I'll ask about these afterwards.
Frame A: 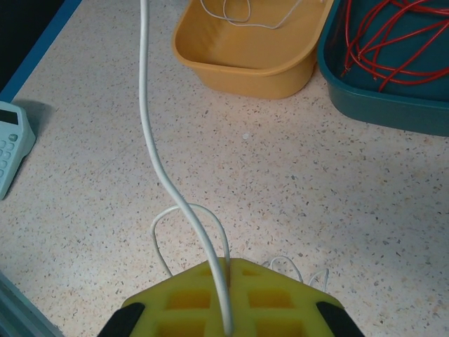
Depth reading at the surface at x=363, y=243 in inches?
9.2 inches
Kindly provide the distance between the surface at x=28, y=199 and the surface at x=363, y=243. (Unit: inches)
16.9 inches
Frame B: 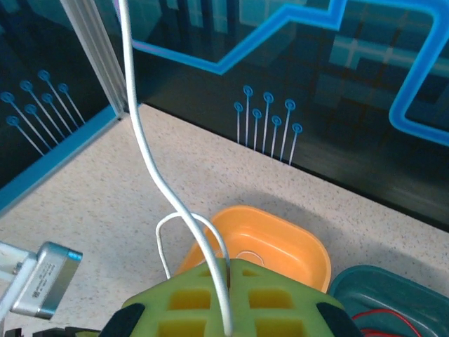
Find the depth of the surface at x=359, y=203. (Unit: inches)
17.6 inches
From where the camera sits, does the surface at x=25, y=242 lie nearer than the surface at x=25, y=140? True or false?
true
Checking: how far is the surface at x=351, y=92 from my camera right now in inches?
13.8 inches
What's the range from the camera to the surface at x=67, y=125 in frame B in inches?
23.1 inches
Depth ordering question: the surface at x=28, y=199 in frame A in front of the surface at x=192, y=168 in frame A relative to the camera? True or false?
false
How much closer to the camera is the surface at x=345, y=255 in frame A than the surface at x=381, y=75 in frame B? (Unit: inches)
3.3 inches
